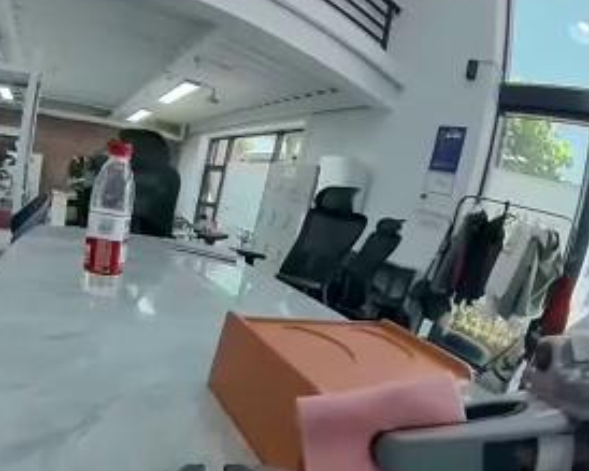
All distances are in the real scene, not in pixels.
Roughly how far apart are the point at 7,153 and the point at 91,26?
2.034 m

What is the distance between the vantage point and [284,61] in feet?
11.687

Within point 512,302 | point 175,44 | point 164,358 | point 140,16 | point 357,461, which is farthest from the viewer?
point 175,44

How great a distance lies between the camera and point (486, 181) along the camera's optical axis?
3.107 metres

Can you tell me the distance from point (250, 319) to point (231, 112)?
218.03 inches

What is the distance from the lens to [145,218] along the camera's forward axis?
1373 mm

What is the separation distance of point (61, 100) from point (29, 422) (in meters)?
6.292

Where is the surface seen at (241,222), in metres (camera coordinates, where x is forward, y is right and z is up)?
(5.082, -0.806, 0.214)

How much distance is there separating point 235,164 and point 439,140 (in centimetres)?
324.6

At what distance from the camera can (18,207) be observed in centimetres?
171.9

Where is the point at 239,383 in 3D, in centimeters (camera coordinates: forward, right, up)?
(24.7, -4.2, -12.2)

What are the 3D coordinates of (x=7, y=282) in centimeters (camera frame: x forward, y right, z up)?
(35.3, -41.3, -5.0)

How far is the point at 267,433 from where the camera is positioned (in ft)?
0.681

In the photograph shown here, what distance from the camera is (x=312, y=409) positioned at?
17.2cm

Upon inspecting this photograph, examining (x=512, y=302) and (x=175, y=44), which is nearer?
(x=512, y=302)

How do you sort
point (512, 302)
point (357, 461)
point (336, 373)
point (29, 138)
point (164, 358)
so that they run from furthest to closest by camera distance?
point (512, 302) > point (29, 138) > point (164, 358) > point (336, 373) > point (357, 461)

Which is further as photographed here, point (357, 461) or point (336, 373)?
point (336, 373)

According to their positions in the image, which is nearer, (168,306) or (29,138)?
(168,306)

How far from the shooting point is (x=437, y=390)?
0.577 ft

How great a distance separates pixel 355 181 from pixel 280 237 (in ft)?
3.662

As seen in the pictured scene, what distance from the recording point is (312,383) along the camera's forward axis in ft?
0.632

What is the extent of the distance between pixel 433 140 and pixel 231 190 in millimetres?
3193

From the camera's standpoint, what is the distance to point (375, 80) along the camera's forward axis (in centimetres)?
341.7
